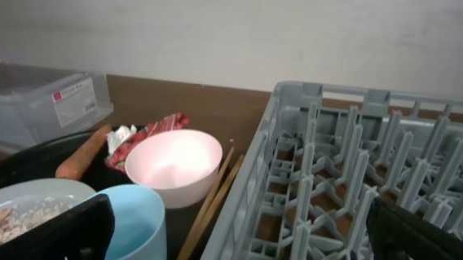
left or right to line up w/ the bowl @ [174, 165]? left
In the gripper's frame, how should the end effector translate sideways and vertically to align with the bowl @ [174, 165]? 9.1 cm left, 15.8 cm down
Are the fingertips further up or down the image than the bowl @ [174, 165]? down
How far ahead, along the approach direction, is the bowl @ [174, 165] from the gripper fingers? ~24.5 cm
